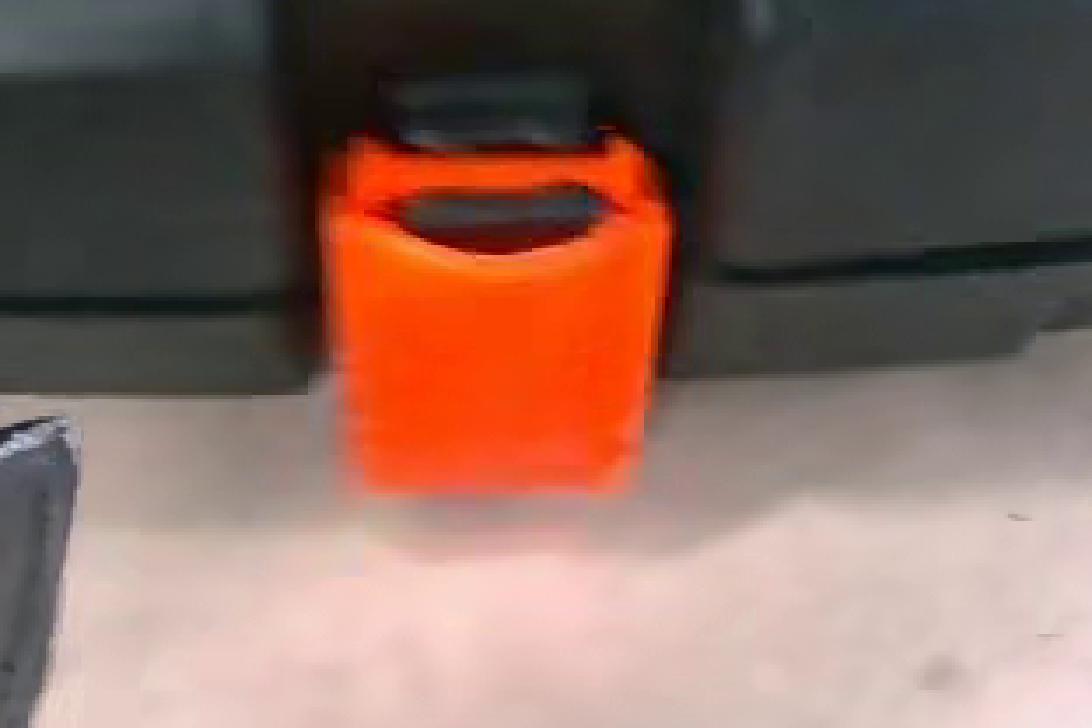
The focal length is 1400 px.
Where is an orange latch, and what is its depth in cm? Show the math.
Location: (495, 278)
Edge pixels: (331, 318), (660, 313)
Span in pixels = sqrt((660 - 331)**2 + (318 - 313)**2) = 329 px
Real span ~ 2.8 cm
Distance from the camera = focal length * real span / span in pixels = 1400 * 2.8 / 329 = 11.9 cm
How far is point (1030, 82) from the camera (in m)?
0.101
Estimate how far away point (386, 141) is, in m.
0.114
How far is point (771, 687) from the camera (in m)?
0.121
